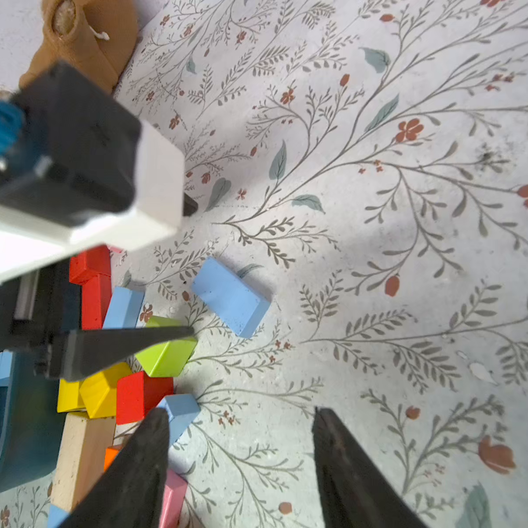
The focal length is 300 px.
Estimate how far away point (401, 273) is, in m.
0.169
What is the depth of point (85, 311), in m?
0.300
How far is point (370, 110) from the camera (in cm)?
20.7
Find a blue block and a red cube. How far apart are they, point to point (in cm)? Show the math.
Blue block: at (228, 295), depth ~ 21.1 cm
Red cube: at (140, 391), depth ~ 21.0 cm
Gap across the image ~ 8.9 cm
Depth gap = 21.1 - 21.0 = 0.1 cm
Distance = sqrt(gap across the image**2 + depth gap**2) = sqrt(8.9**2 + 0.1**2) = 8.9 cm
